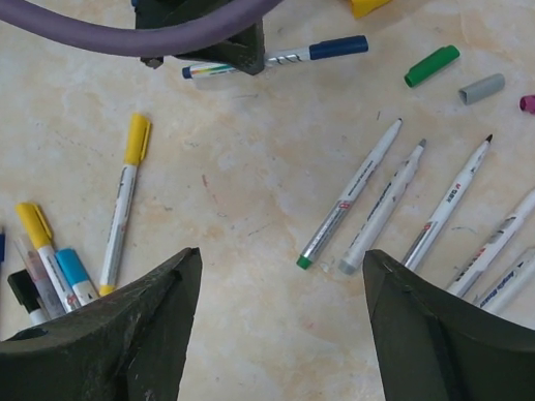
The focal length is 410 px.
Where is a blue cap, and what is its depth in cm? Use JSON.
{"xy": [67, 257], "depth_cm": 30.7}
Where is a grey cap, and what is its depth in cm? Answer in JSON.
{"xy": [478, 90], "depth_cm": 29.0}
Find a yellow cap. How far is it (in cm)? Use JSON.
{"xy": [141, 125], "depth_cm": 31.7}
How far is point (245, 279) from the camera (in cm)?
29.7
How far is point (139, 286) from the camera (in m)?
0.10
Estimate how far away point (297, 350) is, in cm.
28.4
